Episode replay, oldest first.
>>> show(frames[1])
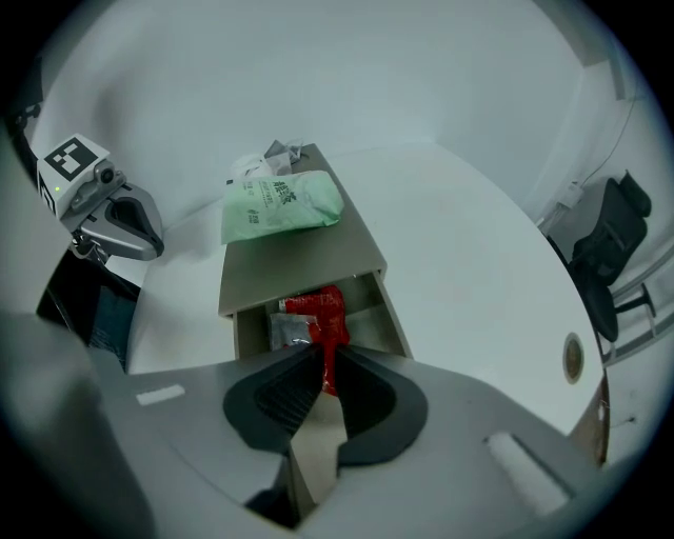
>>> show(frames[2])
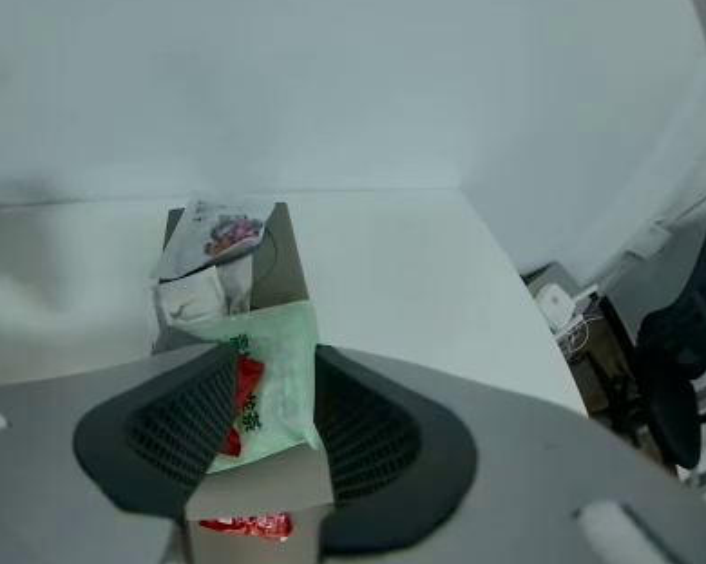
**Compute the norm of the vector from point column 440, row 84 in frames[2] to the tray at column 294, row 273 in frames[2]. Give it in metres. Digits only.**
0.295

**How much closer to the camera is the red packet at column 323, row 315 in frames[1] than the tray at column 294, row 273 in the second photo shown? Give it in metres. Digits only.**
0.106

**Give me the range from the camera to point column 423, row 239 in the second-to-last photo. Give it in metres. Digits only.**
0.181

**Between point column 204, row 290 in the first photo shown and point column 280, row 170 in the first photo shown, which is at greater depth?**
point column 204, row 290 in the first photo shown

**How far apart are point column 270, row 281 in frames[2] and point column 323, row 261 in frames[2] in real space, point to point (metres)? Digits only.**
0.114

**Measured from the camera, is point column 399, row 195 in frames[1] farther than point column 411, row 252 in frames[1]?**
Yes

